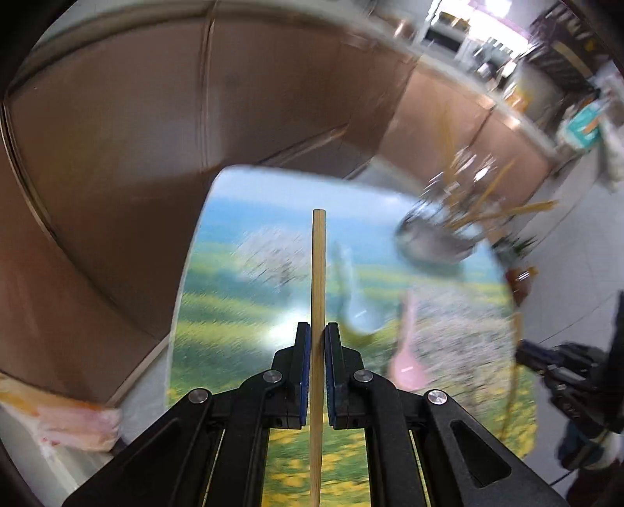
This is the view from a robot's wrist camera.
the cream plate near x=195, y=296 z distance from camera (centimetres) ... not visible
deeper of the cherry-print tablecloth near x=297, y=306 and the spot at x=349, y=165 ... no cherry-print tablecloth in view
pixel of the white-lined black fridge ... not visible
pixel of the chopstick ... x=318, y=268
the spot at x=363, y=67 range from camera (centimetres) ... 52.6
